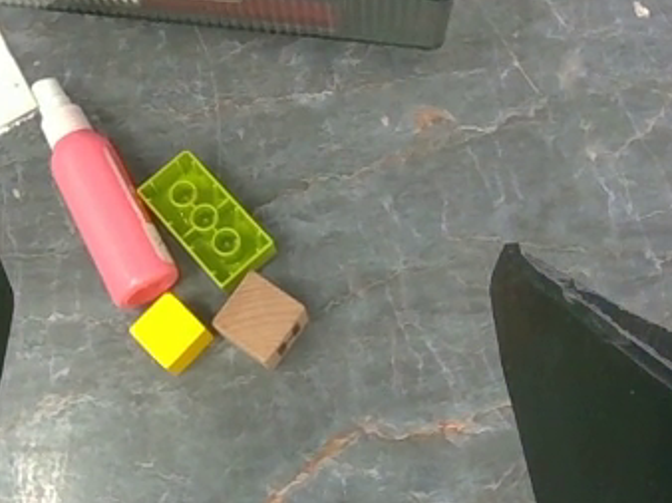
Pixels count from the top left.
<question>From the camera's view, can you rule out the pink tube being to the right of the wooden block at column 259, row 323?</question>
<answer>yes</answer>
<question>Which way should the camera pan to bring the pink tube to the middle of the frame: right or left?</question>
<answer>left</answer>
<question>Between saying the green brick at column 189, row 201 is on the photo's right and saying it is on the photo's left, which is the mistake, the second or the first?</question>
<answer>the first</answer>
